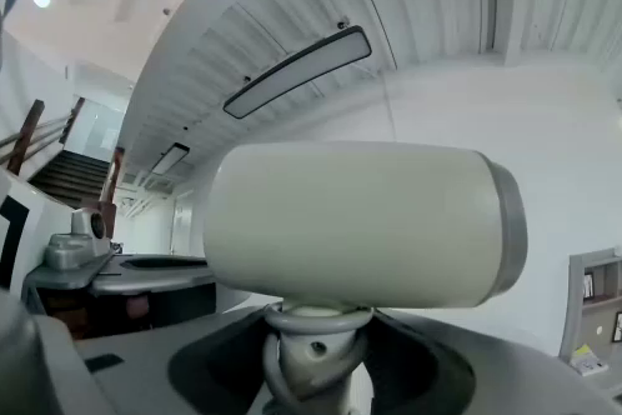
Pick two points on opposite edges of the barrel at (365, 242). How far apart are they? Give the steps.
True size ≈ 6.0 cm
Opposite edges: (365, 143), (365, 305)
Size in the image = 305 - 143 = 162 px
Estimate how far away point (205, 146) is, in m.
2.30
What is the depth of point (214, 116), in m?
1.74
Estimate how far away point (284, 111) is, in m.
1.78
